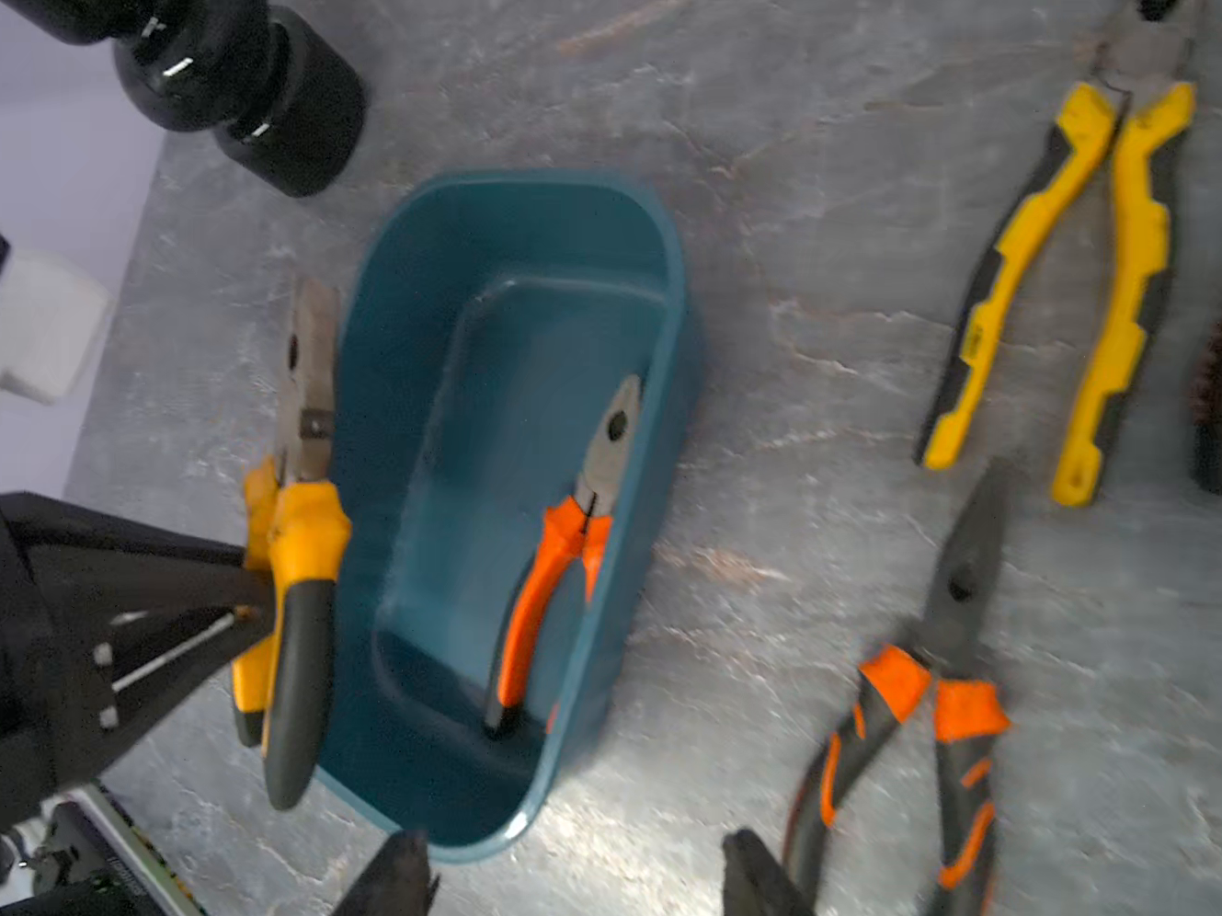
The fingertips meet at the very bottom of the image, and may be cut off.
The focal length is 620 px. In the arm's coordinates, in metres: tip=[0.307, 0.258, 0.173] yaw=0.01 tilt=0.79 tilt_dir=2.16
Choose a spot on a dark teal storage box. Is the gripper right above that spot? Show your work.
Dark teal storage box: pixel (520, 295)
Going straight down, the gripper lands at: (776, 734)
Offset right in the image ≈ -0.114 m
Offset up in the image ≈ 0.193 m
Image right, in the arm's axes = (cos(yaw), sin(yaw)) = (cos(0.01), sin(0.01)) = (1.000, 0.010)
Image up, in the arm's axes = (-sin(yaw), cos(yaw)) = (-0.010, 1.000)
Move = offset right * image right + offset up * image up = -0.114 * (1.000, 0.010) + 0.193 * (-0.010, 1.000) = (-0.116, 0.192) m
Goal = tip + move = (0.307, 0.258) + (-0.116, 0.192) = (0.191, 0.450) m
Length of the move = sqrt((-0.116)^2 + 0.192^2) = 0.224 m
Lined up (within 0.02 m)? 0.224 >= 0.02, so no
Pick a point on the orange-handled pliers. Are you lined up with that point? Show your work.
Orange-handled pliers: pixel (576, 525)
Going straight down, the gripper lands at: (776, 734)
Offset right in the image ≈ -0.073 m
Offset up in the image ≈ 0.077 m
Image right, in the arm's axes = (cos(yaw), sin(yaw)) = (cos(0.01), sin(0.01)) = (1.000, 0.010)
Image up, in the arm's axes = (-sin(yaw), cos(yaw)) = (-0.010, 1.000)
Move = offset right * image right + offset up * image up = -0.073 * (1.000, 0.010) + 0.077 * (-0.010, 1.000) = (-0.074, 0.076) m
Goal = tip + move = (0.307, 0.258) + (-0.074, 0.076) = (0.233, 0.334) m
Length of the move = sqrt((-0.074)^2 + 0.076^2) = 0.106 m
Lined up (within 0.02 m)? 0.106 >= 0.02, so no
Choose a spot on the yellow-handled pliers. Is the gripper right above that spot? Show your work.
Yellow-handled pliers: pixel (300, 529)
Going straight down, the gripper lands at: (776, 734)
Offset right in the image ≈ -0.106 m
Offset up in the image ≈ 0.061 m
Image right, in the arm's axes = (cos(yaw), sin(yaw)) = (cos(0.01), sin(0.01)) = (1.000, 0.010)
Image up, in the arm's axes = (-sin(yaw), cos(yaw)) = (-0.010, 1.000)
Move = offset right * image right + offset up * image up = -0.106 * (1.000, 0.010) + 0.061 * (-0.010, 1.000) = (-0.107, 0.060) m
Goal = tip + move = (0.307, 0.258) + (-0.107, 0.060) = (0.200, 0.318) m
Length of the move = sqrt((-0.107)^2 + 0.060^2) = 0.123 m
Lined up (within 0.02 m)? 0.123 >= 0.02, so no
